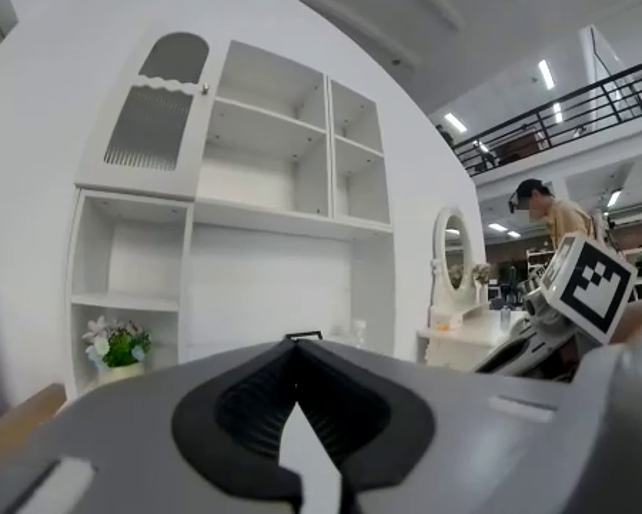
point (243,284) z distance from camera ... 0.7 m
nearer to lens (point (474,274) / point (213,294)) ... Point (213,294)
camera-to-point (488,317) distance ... 1.4 m
